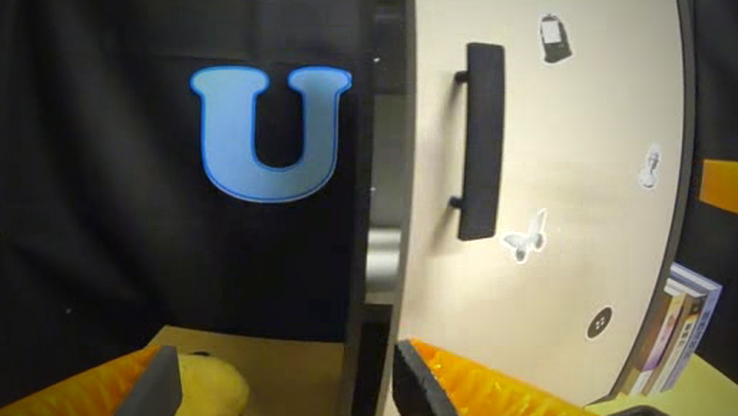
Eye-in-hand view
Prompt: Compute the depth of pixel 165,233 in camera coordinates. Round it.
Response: roughly 91 centimetres

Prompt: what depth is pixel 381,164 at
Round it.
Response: roughly 45 centimetres

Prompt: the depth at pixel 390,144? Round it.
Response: roughly 45 centimetres

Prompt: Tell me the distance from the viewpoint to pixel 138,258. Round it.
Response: roughly 91 centimetres

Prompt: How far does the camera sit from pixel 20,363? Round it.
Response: roughly 85 centimetres

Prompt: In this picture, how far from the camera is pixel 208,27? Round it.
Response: roughly 83 centimetres

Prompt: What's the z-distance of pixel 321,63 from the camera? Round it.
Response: roughly 88 centimetres

